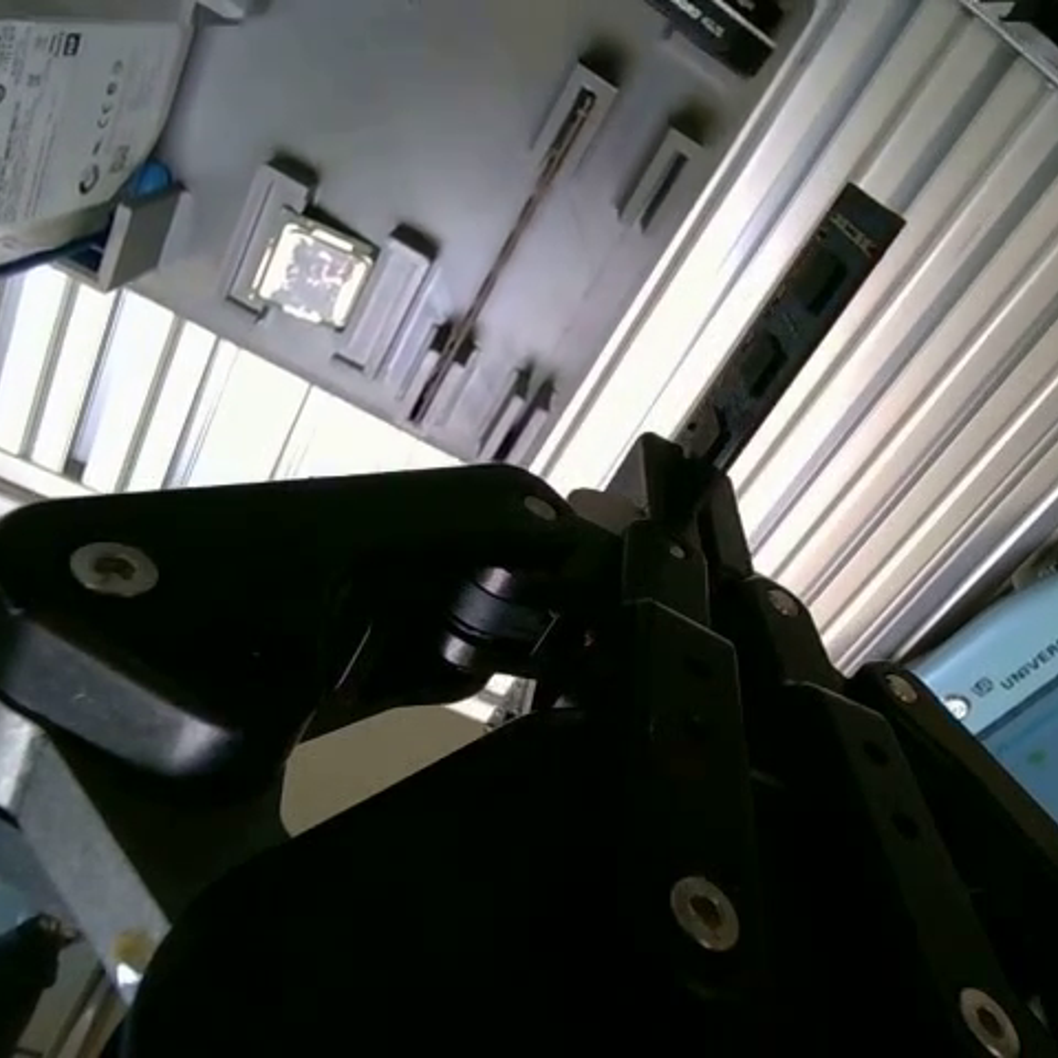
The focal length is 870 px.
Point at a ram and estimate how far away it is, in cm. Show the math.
Pixel: (796, 314)
Edge pixels: (704, 452), (876, 202)
Apparent size = sqrt((876 - 704)^2 + (452 - 202)^2) = 303 px
Physical size ≈ 4.6 cm
Distance = focal length * physical size / apparent size = 870 * 4.6 / 303 = 13.2 cm
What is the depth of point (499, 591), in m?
0.10
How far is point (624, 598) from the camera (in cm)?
10.1
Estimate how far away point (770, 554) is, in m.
0.40
